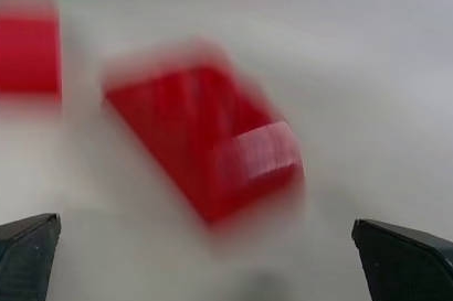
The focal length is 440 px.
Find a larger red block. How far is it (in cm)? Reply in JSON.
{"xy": [228, 115], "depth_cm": 12.1}
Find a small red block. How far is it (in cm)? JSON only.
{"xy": [19, 58], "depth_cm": 12.9}
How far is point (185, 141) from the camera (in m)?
0.12
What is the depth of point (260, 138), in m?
0.12
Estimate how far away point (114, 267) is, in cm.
10.4
